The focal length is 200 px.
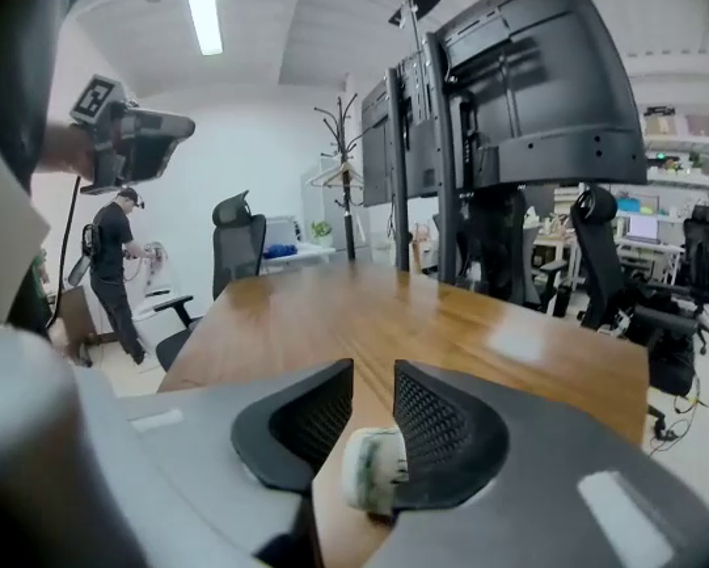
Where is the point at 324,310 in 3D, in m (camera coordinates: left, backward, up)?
(0.065, -0.421, -0.056)

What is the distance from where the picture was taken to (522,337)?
0.23m

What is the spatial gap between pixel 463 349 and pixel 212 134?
9.610ft

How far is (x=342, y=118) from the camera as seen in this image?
1001mm

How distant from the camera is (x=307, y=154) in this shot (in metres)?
2.07

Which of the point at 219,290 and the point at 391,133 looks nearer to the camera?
the point at 391,133

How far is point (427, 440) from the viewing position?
0.08 metres

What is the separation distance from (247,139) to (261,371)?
8.619ft

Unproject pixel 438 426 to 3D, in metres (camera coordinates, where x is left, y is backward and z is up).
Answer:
(-0.035, -0.072, -0.063)

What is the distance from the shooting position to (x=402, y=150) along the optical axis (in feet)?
1.85

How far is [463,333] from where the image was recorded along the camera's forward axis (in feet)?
0.89

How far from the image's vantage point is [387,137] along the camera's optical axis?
0.76 m

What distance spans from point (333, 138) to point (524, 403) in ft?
9.18

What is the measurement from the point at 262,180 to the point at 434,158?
6.937ft

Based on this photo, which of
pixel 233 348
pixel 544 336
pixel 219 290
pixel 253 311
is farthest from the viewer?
pixel 219 290

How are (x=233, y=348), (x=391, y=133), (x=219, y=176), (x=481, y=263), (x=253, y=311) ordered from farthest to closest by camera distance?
1. (x=219, y=176)
2. (x=481, y=263)
3. (x=391, y=133)
4. (x=253, y=311)
5. (x=233, y=348)

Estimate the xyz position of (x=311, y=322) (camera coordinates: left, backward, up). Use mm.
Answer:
(83, -376, -73)

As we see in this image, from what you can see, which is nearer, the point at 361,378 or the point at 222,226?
the point at 361,378

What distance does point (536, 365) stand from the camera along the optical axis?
17.2cm

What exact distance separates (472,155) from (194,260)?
2.65m

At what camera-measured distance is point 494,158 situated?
364 mm
